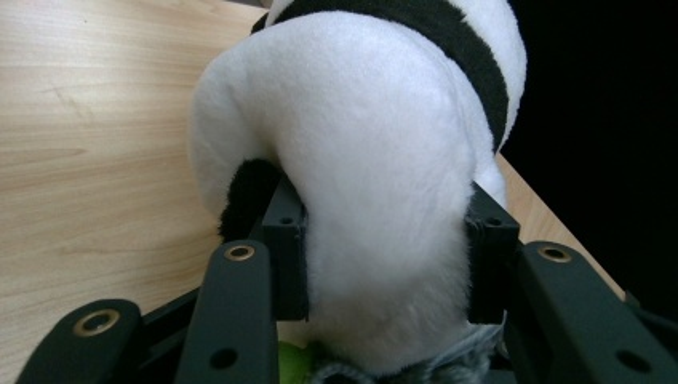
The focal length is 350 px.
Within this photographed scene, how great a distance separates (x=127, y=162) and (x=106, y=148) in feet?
0.046

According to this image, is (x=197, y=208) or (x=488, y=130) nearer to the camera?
(x=488, y=130)

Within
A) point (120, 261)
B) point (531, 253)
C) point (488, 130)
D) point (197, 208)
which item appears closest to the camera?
point (531, 253)

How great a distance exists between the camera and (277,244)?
7.7 centimetres

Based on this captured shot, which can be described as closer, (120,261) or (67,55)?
(120,261)

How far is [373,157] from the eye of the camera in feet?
0.259

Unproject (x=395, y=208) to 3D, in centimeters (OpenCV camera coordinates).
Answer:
(1.3, 0.4, 7.9)

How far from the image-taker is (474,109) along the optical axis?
0.335 ft

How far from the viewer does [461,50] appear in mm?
104

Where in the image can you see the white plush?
[376, 184]

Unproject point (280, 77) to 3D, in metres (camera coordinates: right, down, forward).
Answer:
(-0.015, -0.028, 0.086)

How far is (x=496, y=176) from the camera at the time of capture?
4.11 inches

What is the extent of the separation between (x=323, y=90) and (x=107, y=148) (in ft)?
0.575

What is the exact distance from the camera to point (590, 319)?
0.053 m

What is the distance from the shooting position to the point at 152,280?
0.555 ft

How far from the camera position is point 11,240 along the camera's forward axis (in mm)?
150

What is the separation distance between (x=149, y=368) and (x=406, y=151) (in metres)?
0.065

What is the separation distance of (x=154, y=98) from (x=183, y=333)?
218 millimetres

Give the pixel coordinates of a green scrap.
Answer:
[290,362]
